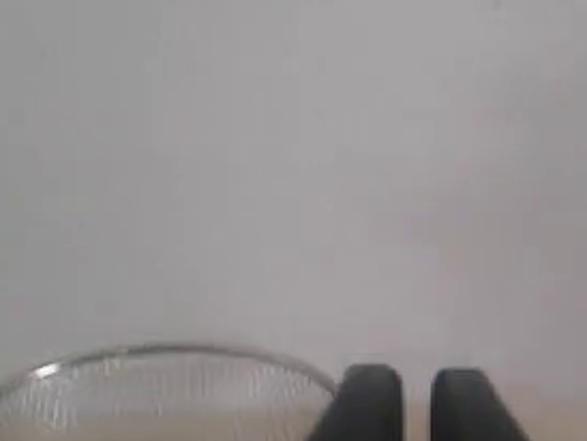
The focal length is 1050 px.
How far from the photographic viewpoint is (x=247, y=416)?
62.9 cm

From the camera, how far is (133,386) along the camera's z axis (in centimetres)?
63.7

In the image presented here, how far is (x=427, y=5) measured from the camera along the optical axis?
623 millimetres

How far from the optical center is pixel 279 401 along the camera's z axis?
0.618 meters

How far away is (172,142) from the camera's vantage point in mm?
655

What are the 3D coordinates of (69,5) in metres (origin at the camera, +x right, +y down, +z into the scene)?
(-0.128, -0.125, 0.635)

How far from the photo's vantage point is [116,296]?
2.256 feet

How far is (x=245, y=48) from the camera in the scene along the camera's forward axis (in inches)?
25.07

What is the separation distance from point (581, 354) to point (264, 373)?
0.738ft

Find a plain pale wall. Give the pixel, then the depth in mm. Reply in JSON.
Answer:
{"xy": [438, 54], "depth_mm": 630}

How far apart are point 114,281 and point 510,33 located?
29.1 centimetres

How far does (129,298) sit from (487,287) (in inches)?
9.00

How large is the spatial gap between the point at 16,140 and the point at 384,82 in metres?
0.222

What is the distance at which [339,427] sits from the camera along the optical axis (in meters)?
0.097

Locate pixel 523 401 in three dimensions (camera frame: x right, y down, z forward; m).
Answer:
(0.159, 0.125, 0.718)
